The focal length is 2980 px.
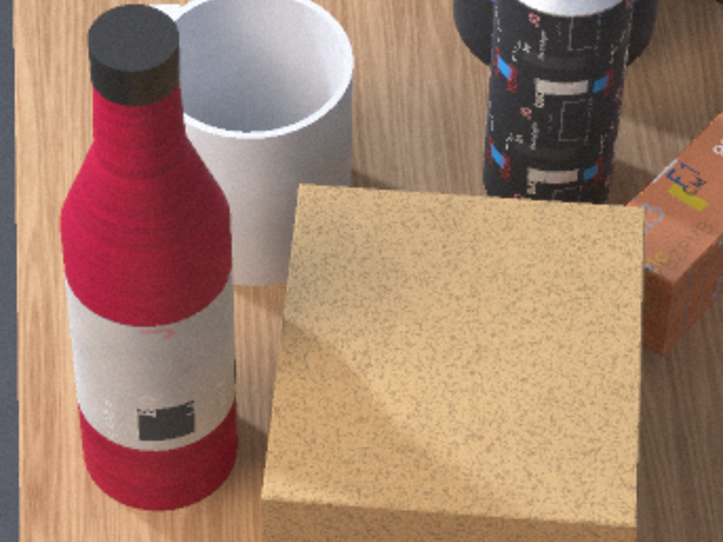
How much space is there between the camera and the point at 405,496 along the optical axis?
1041mm

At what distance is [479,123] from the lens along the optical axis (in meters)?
1.26

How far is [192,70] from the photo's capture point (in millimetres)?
1201

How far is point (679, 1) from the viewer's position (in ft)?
4.28

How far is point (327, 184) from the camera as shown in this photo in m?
1.17

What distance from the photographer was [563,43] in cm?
113.0
